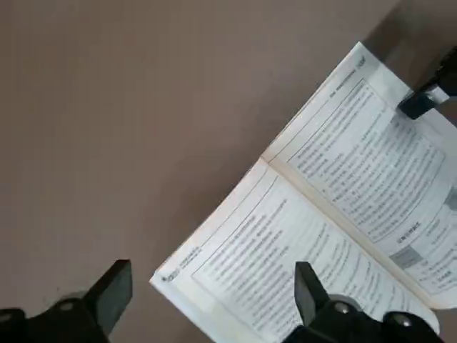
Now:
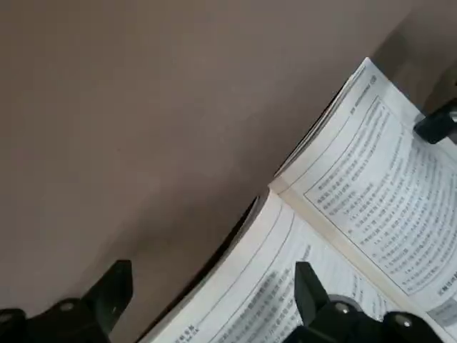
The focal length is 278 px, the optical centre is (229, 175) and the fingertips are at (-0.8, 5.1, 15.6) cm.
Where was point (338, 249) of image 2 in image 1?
[313, 203]
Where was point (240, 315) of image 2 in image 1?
[229, 242]
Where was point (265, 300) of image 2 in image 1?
[247, 234]
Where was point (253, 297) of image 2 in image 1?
[238, 231]
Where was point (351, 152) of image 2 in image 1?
[325, 129]
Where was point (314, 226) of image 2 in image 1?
[295, 185]
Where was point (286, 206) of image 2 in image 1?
[271, 170]
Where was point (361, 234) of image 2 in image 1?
[333, 193]
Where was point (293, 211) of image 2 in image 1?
[278, 174]
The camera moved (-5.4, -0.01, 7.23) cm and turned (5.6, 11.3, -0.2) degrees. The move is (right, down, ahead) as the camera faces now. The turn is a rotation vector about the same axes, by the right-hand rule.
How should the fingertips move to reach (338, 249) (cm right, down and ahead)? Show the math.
In image 1: (313, 203)
Lens distortion: small
Corrected for the turn = (313, 203) rotated by (-5.6, -11.3, 0.2) degrees = (256, 229)
Parallax in x = 256 - 338 = -82 px
Pixels from centre = 256 - 229 = 27 px
Depth = (focal length * move right - pixels from centre * move ahead) / parallax = (278 * (-5.4) - 27 * 7.23) / (-82) = (-1501.2 - 195.21) / (-82) = -1696.41 / (-82) = 20.7 cm
Right of the camera = (x - centre x) * depth / focal length = (338 - 229) * 20.7 / 278 = 8.1 cm
Down from the camera = (y - centre y) * depth / focal length = (249 - 175) * 20.7 / 278 = 5.5 cm
From the fingertips = (right, down, depth) - fingertips = (8.1, 5.5, 20.7) - (-0.8, 5.1, 15.6) = (8.9, 0.4, 5.1) cm
Would closing now pinch that exact spot? no
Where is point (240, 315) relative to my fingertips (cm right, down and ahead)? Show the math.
In image 1: (229, 242)
Lens distortion: small
Corrected for the turn = (229, 242) rotated by (-5.6, -11.3, 0.2) degrees = (172, 273)
Parallax in x = 172 - 240 = -68 px
Pixels from centre = 172 - 229 = -57 px
Depth = (focal length * move right - pixels from centre * move ahead) / parallax = (278 * (-5.4) - (-57) * 7.23) / (-68) = (-1501.2 - (-412.11)) / (-68) = -1089.09 / (-68) = 16.0 cm
Right of the camera = (x - centre x) * depth / focal length = (240 - 229) * 16.0 / 278 = 0.6 cm
Down from the camera = (y - centre y) * depth / focal length = (315 - 175) * 16.0 / 278 = 8.1 cm
From the fingertips = (right, down, depth) - fingertips = (0.6, 8.1, 16.0) - (-0.8, 5.1, 15.6) = (1.4, 3.0, 0.4) cm
Would closing now pinch that exact spot? no
